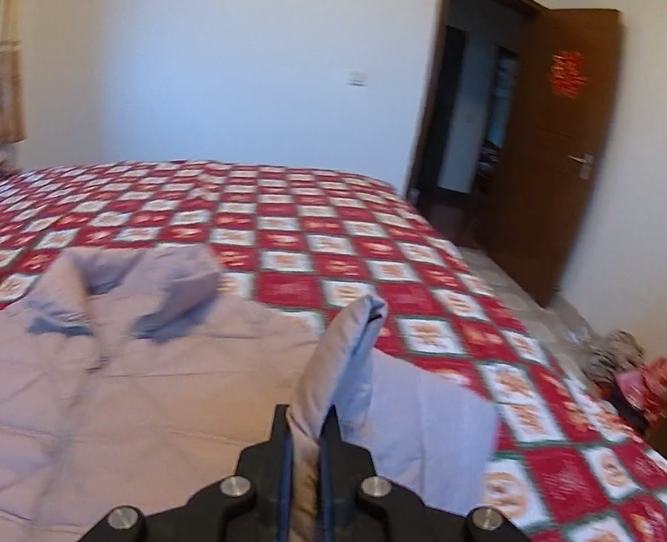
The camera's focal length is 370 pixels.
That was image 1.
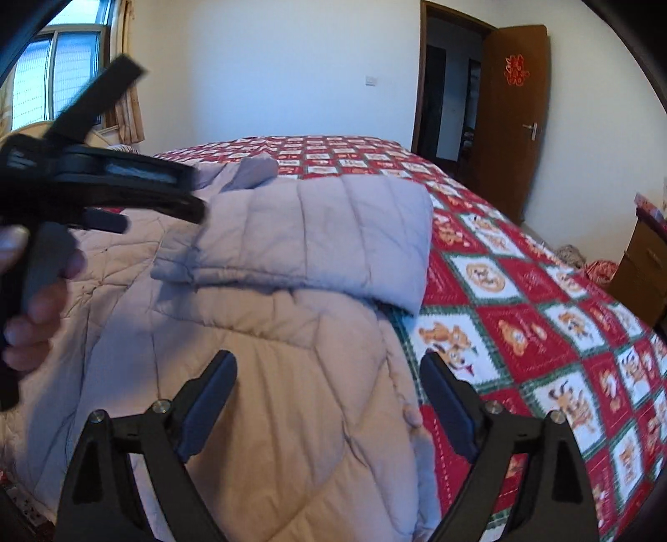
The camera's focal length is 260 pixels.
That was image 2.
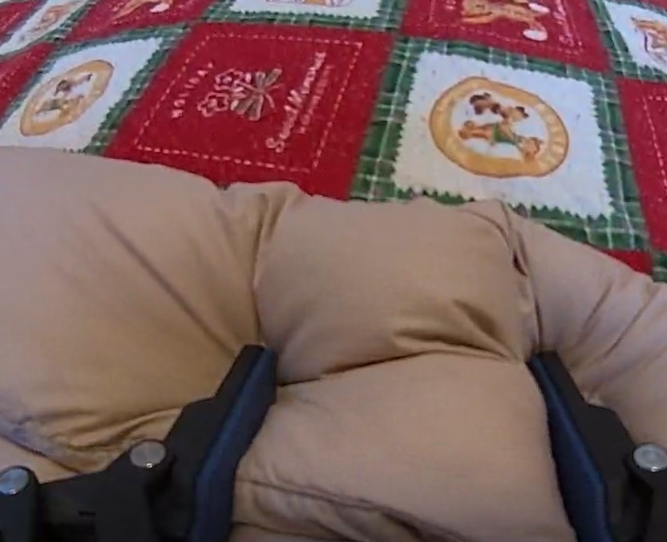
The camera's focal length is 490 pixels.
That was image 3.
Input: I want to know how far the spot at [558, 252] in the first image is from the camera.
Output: 1.99 m
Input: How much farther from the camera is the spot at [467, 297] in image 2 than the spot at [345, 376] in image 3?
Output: 0.15 m
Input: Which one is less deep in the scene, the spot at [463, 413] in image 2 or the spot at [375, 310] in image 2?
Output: The spot at [463, 413] in image 2
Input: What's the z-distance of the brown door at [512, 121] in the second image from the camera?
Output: 1.45 m
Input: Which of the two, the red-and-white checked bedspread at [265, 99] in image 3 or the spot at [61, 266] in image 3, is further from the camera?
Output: The red-and-white checked bedspread at [265, 99] in image 3
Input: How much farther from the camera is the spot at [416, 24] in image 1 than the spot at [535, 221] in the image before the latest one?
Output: 0.34 m
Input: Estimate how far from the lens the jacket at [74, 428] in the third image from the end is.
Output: 0.23 m
